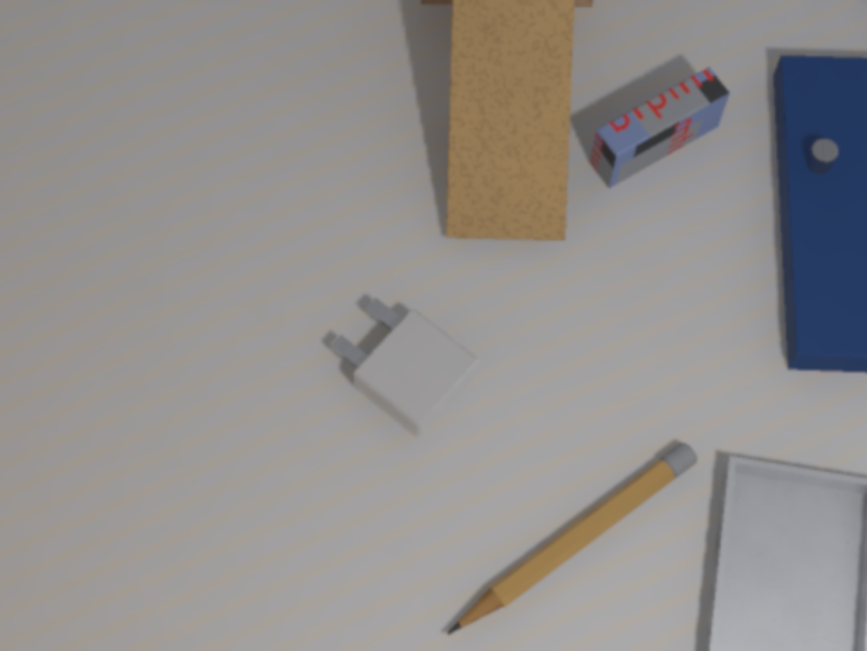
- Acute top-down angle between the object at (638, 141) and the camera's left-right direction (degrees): 32
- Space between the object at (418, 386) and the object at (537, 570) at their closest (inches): 2.6
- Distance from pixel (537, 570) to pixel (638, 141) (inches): 7.3
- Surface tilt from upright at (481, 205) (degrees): 57
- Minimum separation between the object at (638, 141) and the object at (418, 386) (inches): 4.0
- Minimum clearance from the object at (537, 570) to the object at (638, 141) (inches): 4.7
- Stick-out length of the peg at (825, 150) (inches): 0.4
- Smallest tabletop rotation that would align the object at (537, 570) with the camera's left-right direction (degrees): 37
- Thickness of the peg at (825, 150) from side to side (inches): 0.4
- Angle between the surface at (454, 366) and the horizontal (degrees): 1
